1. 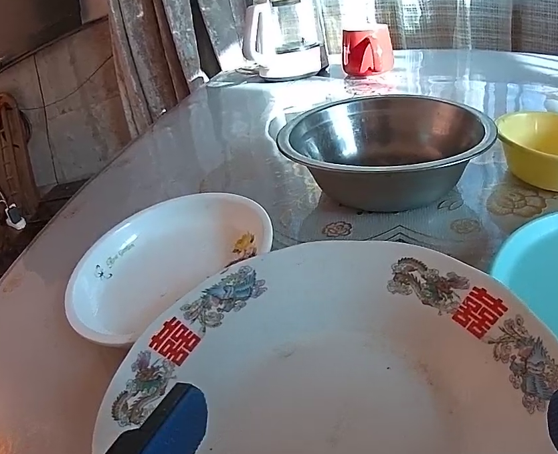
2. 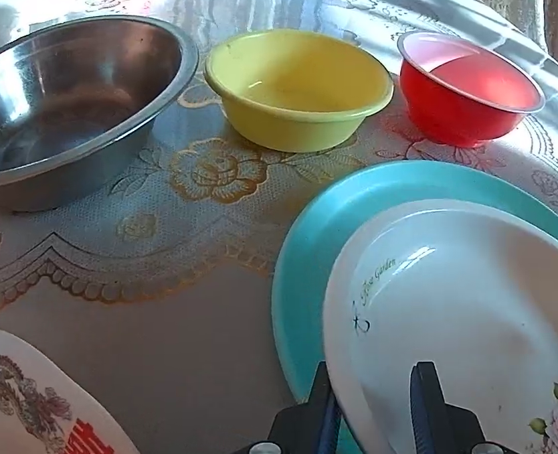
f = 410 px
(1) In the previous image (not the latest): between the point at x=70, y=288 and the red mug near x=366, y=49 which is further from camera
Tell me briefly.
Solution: The red mug near x=366, y=49 is the farther one.
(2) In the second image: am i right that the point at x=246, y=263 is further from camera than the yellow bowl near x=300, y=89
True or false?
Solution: false
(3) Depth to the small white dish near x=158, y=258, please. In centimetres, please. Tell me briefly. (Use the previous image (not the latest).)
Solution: About 31 cm from the camera.
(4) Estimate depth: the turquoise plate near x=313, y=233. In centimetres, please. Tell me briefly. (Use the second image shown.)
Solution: About 20 cm from the camera.
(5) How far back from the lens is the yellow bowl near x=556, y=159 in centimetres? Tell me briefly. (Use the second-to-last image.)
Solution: Approximately 25 cm.
